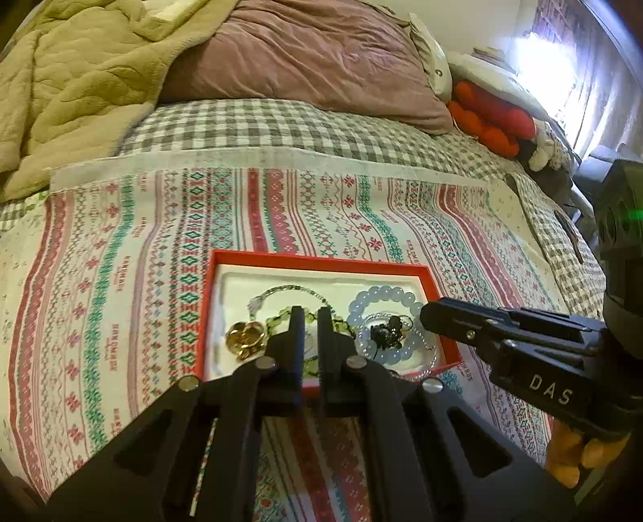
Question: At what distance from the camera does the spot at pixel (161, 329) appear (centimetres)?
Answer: Roughly 16.1 cm from the viewpoint.

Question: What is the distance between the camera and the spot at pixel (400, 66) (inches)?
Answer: Roughly 20.4 in.

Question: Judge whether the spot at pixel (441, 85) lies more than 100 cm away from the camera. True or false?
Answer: False.

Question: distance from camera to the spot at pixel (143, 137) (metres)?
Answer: It's 0.262 m away.

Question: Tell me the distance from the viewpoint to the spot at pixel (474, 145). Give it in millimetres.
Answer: I'd say 603 mm.

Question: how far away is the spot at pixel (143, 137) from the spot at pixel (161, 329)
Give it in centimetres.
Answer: roughly 27.4 cm

